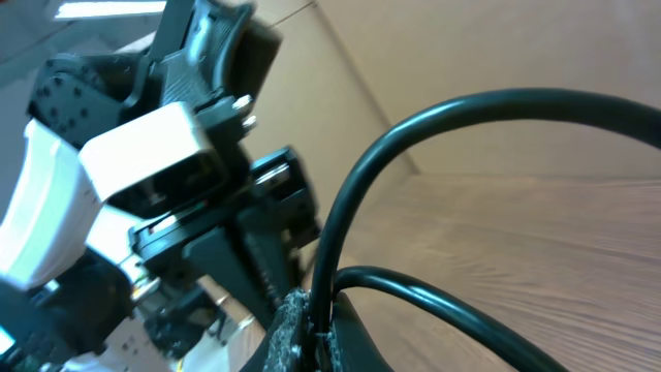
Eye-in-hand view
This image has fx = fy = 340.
Q: How far back from the lens is the spot at [412, 258]? Roughly is fine.
A: 77 centimeters from the camera.
Q: From the viewpoint of this shot, is the spot at [580, 288] under 80 centimeters away? Write 1 for yes and 0 for no.
A: 1
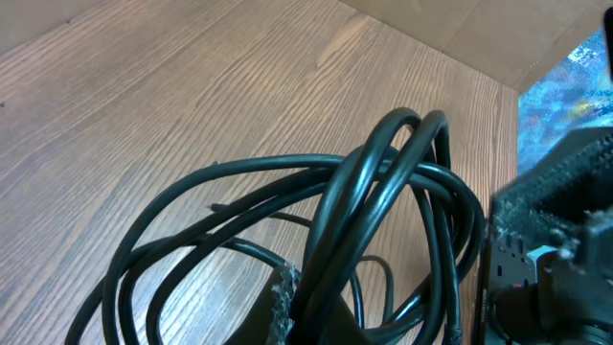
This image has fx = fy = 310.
Q: How far back from the lens is the spot at [417, 267]? Roughly is fine.
A: 42 centimeters from the camera.
Q: From the viewpoint of this shot, is the spot at [407, 190] under 32 centimeters away? Write 1 for yes and 0 for no.
A: 0
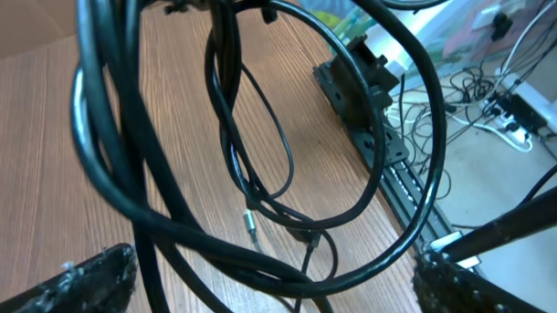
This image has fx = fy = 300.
Q: How far back from the lens is the spot at [246, 213]? Roughly is fine.
A: 49 centimeters from the camera.
Q: From the viewpoint of this shot, is the spot at [211, 269] under 30 centimeters away? Write 1 for yes and 0 for no.
A: 0
